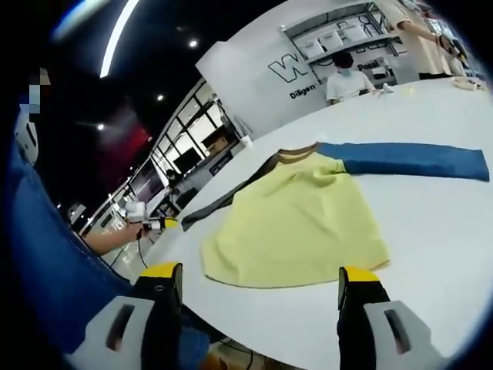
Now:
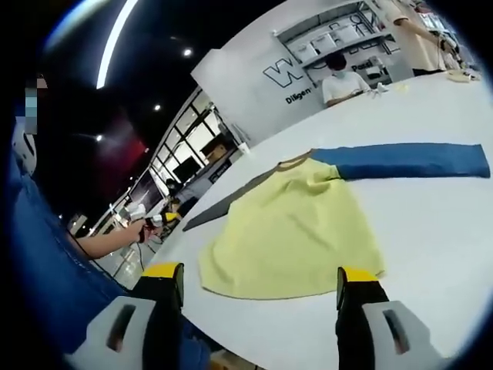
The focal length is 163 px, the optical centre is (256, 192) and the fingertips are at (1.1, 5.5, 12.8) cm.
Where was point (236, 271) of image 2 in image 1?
[240, 260]
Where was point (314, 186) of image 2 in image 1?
[320, 179]
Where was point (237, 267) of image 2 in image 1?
[242, 255]
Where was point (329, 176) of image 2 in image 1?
[335, 170]
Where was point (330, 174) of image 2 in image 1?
[336, 168]
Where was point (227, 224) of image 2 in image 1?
[231, 213]
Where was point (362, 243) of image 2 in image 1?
[367, 234]
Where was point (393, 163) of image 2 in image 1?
[397, 161]
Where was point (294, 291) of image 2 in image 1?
[299, 279]
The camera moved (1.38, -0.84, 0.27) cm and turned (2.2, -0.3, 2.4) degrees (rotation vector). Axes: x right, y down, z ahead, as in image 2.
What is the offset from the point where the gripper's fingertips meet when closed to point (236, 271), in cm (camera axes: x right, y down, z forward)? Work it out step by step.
Match in image 1: (240, 260)
Lens distortion: small
Without the rotation = (240, 260) rotated by (-2.2, 0.3, -2.4) degrees = (244, 268)
Parallax in x = 244 - 236 = 8 px, too small to triangulate
Depth by eye ≈ 24.9 cm
Right of the camera ≈ -3.4 cm
Down from the camera ≈ 13.2 cm
Offset = (right, down, depth) - fingertips = (-3.4, 13.2, 24.9) - (1.1, 5.5, 12.8) = (-4.5, 7.7, 12.1) cm
Would closing now pinch that exact spot? no
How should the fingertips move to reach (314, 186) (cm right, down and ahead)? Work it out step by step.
Match in image 1: (320, 179)
Lens distortion: small
Without the rotation = (320, 179) rotated by (-2.2, 0.3, -2.4) degrees = (320, 183)
Parallax in x = 320 - 314 = 6 px, too small to triangulate
Depth by eye ≈ 29.3 cm
Right of the camera ≈ 11.0 cm
Down from the camera ≈ -1.1 cm
Offset = (right, down, depth) - fingertips = (11.0, -1.1, 29.3) - (1.1, 5.5, 12.8) = (9.9, -6.6, 16.5) cm
Would closing now pinch that exact spot? no
